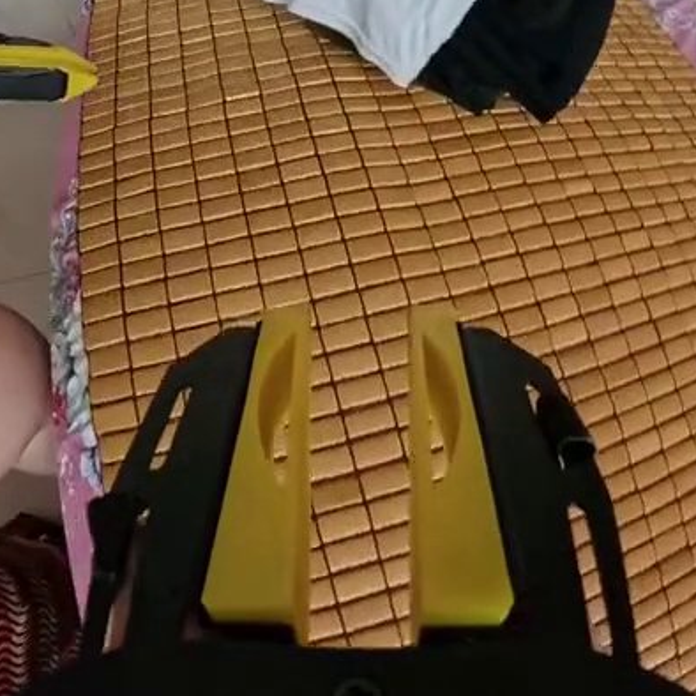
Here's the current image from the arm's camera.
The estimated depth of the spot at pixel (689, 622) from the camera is 40 centimeters.
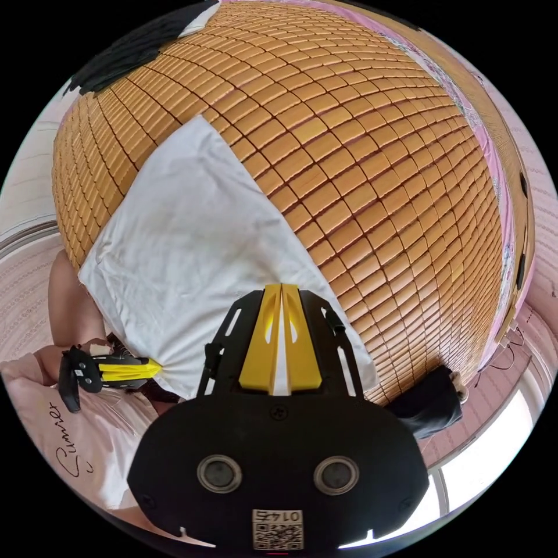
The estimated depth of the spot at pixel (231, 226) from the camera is 16 centimeters.
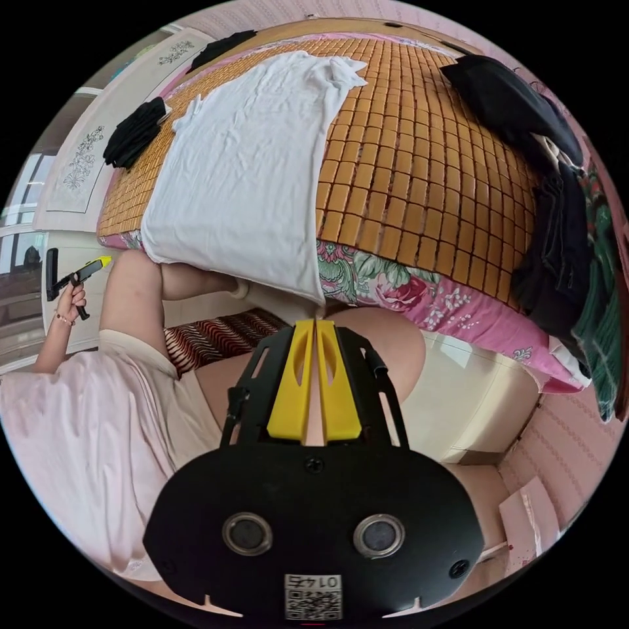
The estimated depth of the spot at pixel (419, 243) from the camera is 18 centimeters.
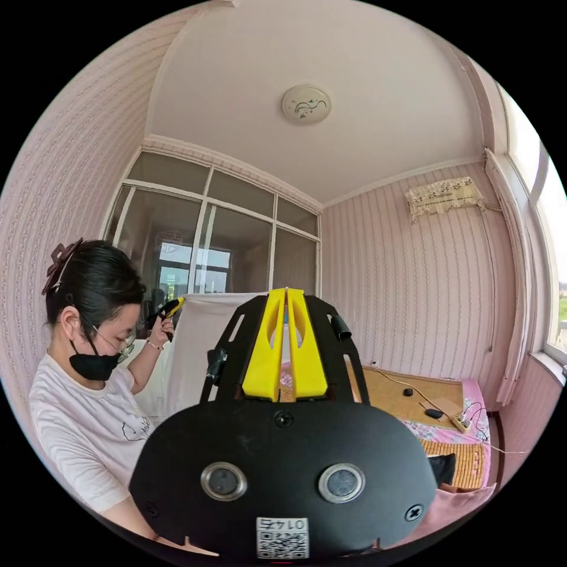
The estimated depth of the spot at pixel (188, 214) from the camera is 151 centimeters.
